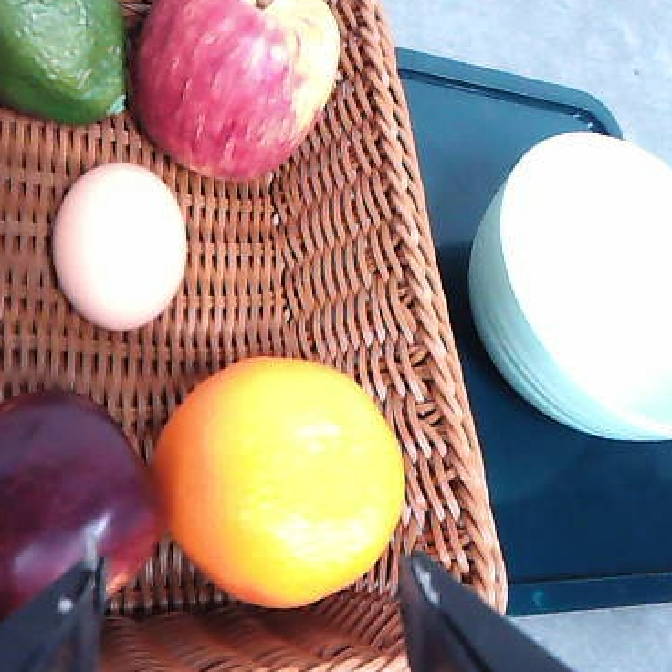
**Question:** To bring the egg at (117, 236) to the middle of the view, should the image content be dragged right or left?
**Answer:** right

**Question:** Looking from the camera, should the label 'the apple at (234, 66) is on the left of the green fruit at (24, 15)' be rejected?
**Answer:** yes

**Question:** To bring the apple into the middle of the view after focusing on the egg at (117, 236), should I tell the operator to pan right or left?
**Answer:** right

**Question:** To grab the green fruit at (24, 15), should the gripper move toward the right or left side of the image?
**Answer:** left

